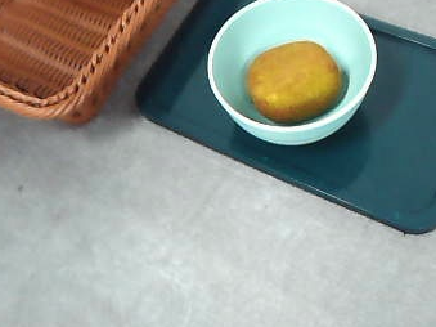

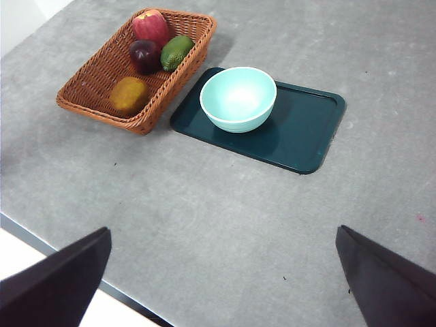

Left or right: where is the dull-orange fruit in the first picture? right
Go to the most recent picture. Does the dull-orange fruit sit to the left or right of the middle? left
